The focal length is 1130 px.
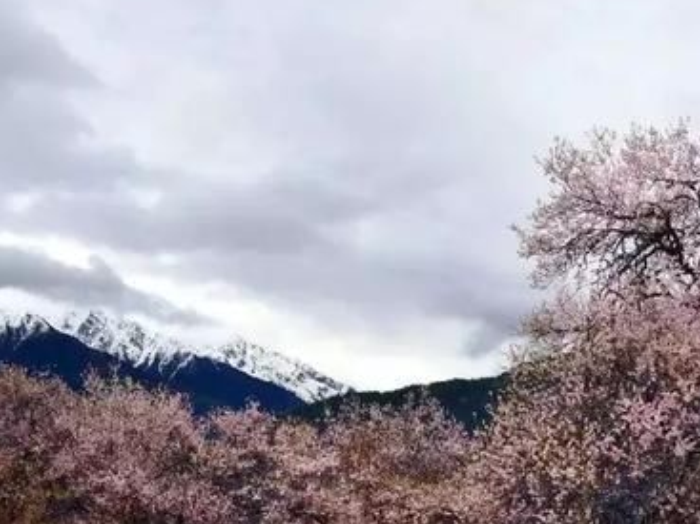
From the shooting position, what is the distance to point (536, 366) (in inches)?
824

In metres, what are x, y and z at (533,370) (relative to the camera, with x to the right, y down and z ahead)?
(3.41, 2.03, 21.13)

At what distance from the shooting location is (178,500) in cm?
3883

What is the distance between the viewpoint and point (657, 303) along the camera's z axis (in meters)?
18.5

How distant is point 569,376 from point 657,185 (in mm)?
3508

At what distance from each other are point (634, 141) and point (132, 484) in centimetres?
2485

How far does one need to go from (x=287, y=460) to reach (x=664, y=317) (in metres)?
26.6

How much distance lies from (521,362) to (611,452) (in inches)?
210

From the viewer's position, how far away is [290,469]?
42.0m

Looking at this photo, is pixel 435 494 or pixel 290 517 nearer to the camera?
pixel 435 494

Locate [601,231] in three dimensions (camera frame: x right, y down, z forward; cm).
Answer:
(436, -52, 1977)

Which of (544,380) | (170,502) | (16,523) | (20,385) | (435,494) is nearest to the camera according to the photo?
(16,523)

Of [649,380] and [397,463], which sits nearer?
[649,380]

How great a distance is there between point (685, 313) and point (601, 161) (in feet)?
11.0

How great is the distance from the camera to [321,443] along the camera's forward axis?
47.7 meters

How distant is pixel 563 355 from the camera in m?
19.9

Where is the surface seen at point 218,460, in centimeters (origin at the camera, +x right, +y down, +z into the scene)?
(-539, 813, 4577)

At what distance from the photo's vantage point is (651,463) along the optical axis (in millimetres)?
16893

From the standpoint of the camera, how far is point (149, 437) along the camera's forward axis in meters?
43.7

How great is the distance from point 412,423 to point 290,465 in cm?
1229

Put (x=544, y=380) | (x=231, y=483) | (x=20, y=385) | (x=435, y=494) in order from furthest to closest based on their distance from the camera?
(x=20, y=385), (x=231, y=483), (x=435, y=494), (x=544, y=380)

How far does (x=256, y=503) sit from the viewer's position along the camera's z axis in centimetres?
4474
